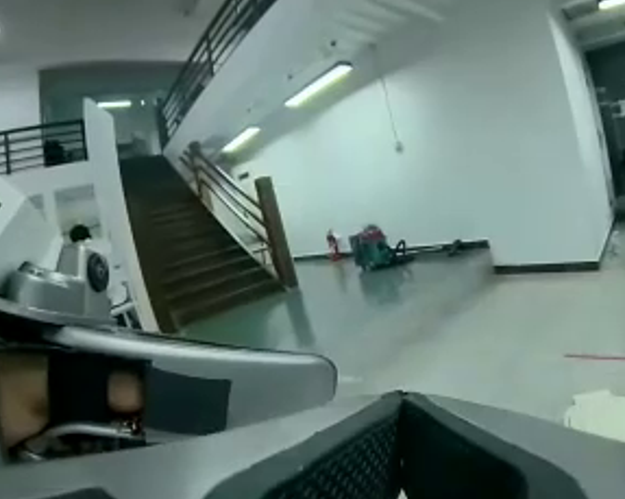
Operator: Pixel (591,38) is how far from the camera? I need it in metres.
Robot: Around 2.892 metres.
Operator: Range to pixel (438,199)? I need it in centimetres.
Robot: Approximately 328.2 centimetres.
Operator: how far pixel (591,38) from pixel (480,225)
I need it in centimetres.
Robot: The distance is about 330.7 centimetres.
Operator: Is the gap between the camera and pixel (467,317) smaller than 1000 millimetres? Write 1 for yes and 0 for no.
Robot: 0
